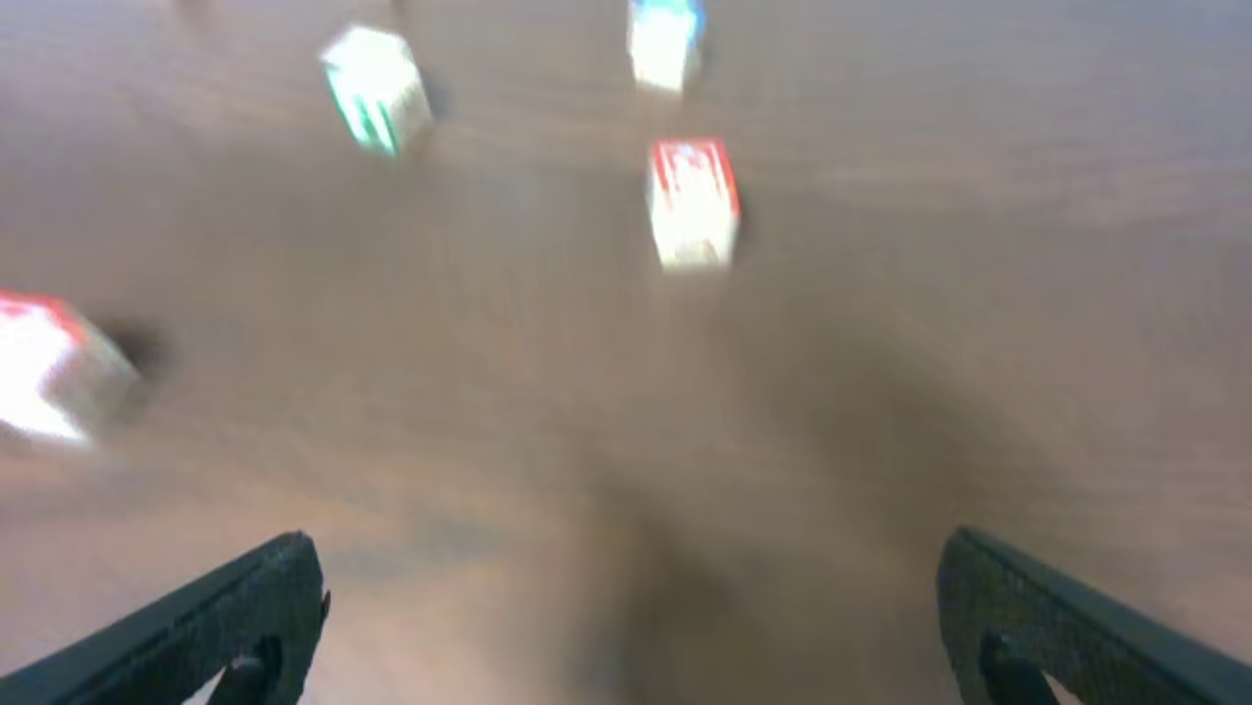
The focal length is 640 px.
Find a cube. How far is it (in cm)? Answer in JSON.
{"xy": [366, 59], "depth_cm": 29.5}
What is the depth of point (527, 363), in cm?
24.3
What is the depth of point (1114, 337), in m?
0.26
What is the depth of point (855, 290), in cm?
26.6
